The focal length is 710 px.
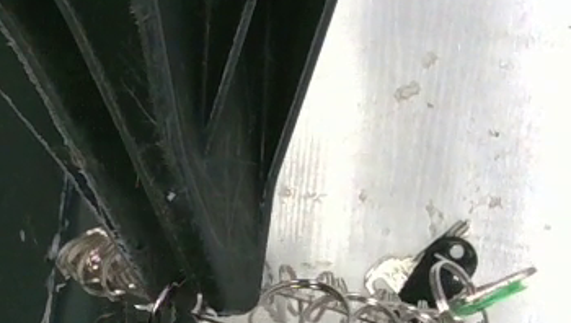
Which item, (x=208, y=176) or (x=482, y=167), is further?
(x=482, y=167)

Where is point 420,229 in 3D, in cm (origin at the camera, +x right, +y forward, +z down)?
(6.0, 33.5, 3.1)

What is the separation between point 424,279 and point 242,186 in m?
0.205

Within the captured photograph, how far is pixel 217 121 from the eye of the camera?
0.447 feet

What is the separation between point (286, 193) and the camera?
1.157 feet

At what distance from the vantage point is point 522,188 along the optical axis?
0.327 metres

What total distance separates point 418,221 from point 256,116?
200mm

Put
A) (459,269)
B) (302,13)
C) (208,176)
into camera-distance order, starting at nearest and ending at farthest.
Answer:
(208,176)
(302,13)
(459,269)

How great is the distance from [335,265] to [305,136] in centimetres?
6.4

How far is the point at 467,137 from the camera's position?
33.5 cm

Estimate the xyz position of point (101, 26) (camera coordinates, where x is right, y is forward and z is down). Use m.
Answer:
(-0.030, 0.114, -0.022)

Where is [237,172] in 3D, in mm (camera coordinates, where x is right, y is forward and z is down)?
(-10, 142, 2)

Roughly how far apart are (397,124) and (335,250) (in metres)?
0.065

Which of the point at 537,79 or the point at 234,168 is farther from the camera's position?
the point at 537,79

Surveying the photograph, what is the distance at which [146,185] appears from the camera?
0.131 meters

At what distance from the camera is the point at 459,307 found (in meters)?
0.326

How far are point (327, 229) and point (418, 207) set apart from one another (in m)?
0.042

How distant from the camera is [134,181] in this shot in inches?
5.32

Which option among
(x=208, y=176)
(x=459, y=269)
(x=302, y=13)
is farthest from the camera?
(x=459, y=269)

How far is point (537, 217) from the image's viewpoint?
324 millimetres

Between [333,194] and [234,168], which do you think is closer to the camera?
[234,168]

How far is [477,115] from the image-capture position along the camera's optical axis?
13.21 inches

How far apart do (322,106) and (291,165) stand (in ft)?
0.103
